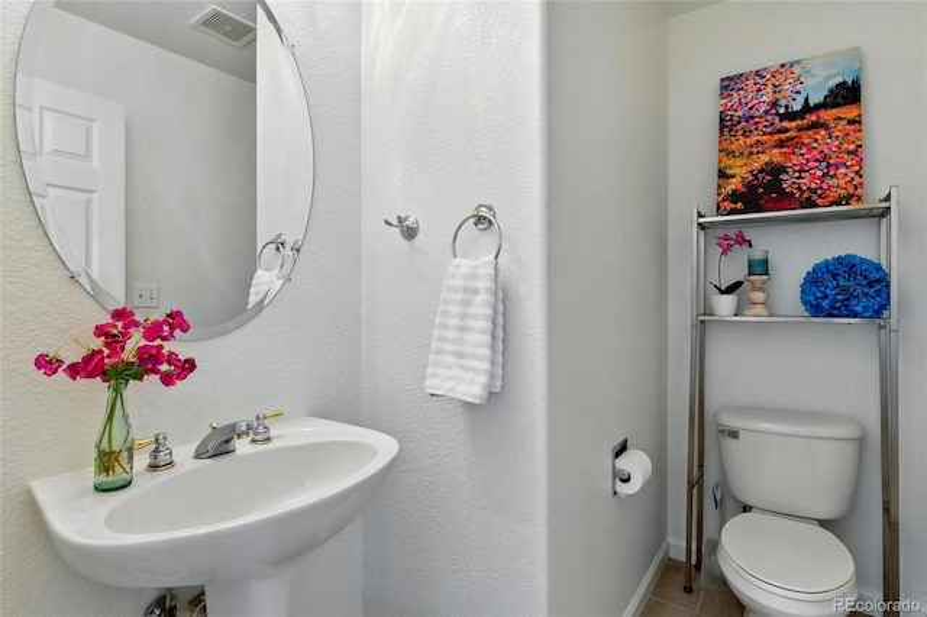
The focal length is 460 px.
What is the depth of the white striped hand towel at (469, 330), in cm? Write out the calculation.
Edges: (469, 258), (462, 402)
Actual size: about 33.3 cm
Apparent size = sqrt((469 - 462)^2 + (402 - 258)^2) = 144 px
Distance from the camera = focal length * actual size / apparent size = 460 * 33.3 / 144 = 106.4 cm
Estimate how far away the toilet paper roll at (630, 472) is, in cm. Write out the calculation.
Edges: (631, 448), (631, 495)
Actual size: about 14.3 cm
Apparent size = 495 - 448 = 47 px
Distance from the camera = focal length * actual size / apparent size = 460 * 14.3 / 47 = 140.0 cm
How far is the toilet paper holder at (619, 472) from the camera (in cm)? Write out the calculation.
Edges: (615, 444), (616, 494)
Actual size: about 15.6 cm
Apparent size = sqrt((616 - 615)^2 + (494 - 444)^2) = 50 px
Distance from the camera = focal length * actual size / apparent size = 460 * 15.6 / 50 = 143.5 cm
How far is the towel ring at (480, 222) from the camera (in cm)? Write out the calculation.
Edges: (494, 208), (494, 258)
Actual size: about 12.2 cm
Apparent size = 258 - 208 = 50 px
Distance from the camera = focal length * actual size / apparent size = 460 * 12.2 / 50 = 112.2 cm
